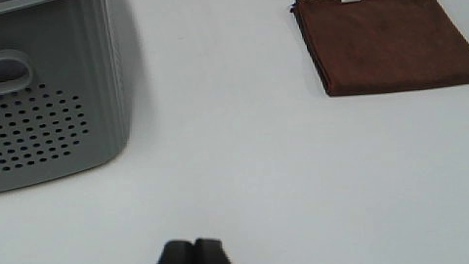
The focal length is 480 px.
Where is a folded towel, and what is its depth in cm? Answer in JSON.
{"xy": [389, 40], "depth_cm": 54.1}
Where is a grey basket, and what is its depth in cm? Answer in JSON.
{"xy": [9, 120], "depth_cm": 37.6}
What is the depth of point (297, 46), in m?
0.56
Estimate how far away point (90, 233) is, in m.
0.41
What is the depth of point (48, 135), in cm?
40.0
